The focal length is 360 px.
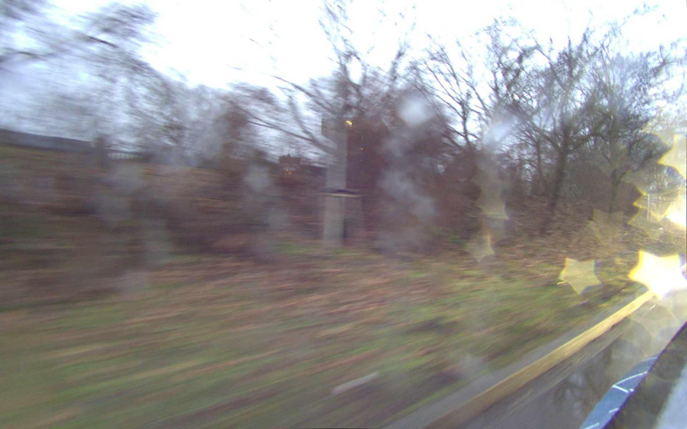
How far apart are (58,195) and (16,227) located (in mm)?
1228

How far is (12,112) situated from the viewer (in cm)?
716

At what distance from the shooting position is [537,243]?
10948 millimetres

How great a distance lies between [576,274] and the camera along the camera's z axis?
7.60m

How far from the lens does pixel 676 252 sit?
12.5 m

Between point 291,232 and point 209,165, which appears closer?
point 291,232

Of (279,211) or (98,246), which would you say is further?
(279,211)

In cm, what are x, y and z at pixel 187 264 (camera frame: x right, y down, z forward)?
(-205, 70, 482)

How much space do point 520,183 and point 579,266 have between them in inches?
339

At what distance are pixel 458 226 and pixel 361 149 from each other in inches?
136

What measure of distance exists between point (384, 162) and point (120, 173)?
6.21 m

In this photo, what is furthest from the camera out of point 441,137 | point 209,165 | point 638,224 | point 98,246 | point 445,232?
point 638,224

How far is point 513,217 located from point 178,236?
12337 mm

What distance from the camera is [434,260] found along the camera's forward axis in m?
7.53

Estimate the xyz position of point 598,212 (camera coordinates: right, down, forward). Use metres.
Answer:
(14.98, 0.15, 20.50)

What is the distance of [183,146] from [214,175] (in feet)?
7.97

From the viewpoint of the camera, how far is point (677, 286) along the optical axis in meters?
7.24

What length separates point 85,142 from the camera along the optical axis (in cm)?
651

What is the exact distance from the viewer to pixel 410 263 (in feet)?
22.2

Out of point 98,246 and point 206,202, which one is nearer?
point 98,246

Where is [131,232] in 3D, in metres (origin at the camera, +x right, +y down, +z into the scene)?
(-2.96, 0.31, 5.07)

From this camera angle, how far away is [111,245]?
15.1ft

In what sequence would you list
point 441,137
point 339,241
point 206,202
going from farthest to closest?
1. point 441,137
2. point 339,241
3. point 206,202
